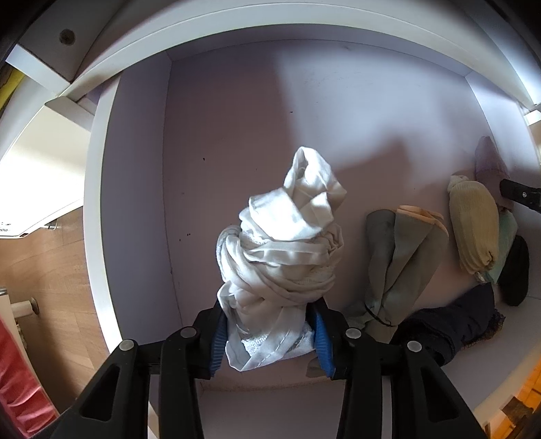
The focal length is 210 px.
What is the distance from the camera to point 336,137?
15.7cm

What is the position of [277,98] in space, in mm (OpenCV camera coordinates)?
(6, -106, 162)

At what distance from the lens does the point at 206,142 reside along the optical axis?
163mm

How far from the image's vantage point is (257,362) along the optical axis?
0.303ft

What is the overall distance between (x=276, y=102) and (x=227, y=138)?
0.05 m

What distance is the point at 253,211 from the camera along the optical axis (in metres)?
0.09

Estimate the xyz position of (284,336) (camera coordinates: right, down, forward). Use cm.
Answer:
(0.7, 5.6, 9.0)

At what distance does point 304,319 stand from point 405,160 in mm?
158

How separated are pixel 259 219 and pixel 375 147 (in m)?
0.13

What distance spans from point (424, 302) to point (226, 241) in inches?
7.44

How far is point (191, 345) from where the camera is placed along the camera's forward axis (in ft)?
0.22

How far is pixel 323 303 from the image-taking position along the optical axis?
98mm

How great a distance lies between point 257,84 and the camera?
0.17 meters

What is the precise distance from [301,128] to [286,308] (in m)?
0.14

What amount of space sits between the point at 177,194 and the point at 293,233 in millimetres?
117

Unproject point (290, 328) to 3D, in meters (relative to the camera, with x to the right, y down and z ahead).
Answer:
(0.010, 0.052, 0.091)

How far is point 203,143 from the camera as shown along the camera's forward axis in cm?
16.3

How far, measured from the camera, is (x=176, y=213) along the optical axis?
0.16m
